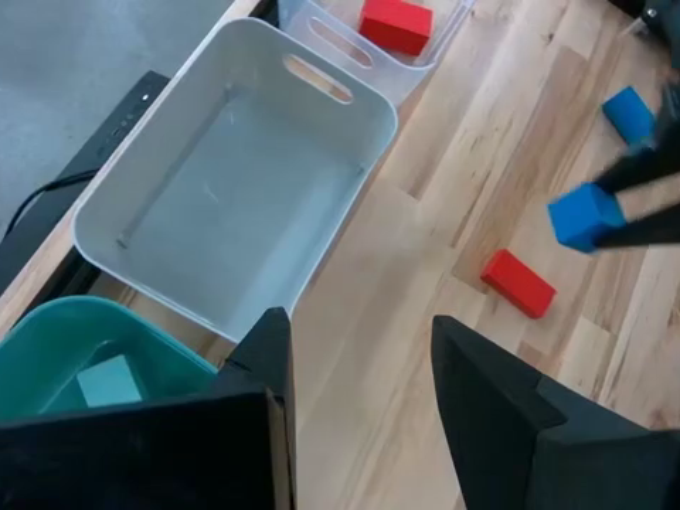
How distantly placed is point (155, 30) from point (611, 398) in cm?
145.7

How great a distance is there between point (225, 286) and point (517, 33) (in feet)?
1.256

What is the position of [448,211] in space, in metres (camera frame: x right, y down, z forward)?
(0.095, -0.038, 0.400)

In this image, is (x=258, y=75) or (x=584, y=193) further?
(x=258, y=75)

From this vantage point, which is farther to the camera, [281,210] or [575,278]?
[575,278]

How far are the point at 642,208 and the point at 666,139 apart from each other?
10.23 inches

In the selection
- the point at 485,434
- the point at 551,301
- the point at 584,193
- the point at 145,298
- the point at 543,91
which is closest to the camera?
the point at 485,434

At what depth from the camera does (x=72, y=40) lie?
1.294 meters

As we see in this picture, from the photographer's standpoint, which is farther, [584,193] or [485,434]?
[584,193]

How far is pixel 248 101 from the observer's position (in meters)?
0.380

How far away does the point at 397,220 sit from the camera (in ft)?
1.276

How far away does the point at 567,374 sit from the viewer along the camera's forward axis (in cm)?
38.8

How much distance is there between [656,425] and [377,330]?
0.271 metres

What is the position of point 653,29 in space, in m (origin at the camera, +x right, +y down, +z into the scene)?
(0.341, -0.246, 0.483)

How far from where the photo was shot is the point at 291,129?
38.3 centimetres

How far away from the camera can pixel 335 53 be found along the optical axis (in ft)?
1.209

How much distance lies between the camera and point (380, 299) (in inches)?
14.59

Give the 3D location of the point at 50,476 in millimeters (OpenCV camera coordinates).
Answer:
(-24, 18, 38)

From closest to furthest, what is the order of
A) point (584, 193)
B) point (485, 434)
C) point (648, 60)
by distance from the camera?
point (485, 434), point (584, 193), point (648, 60)

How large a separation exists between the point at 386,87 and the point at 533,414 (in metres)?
0.345

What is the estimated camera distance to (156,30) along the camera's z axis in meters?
1.350

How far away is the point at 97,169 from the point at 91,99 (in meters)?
0.699

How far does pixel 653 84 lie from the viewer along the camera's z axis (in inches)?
18.99
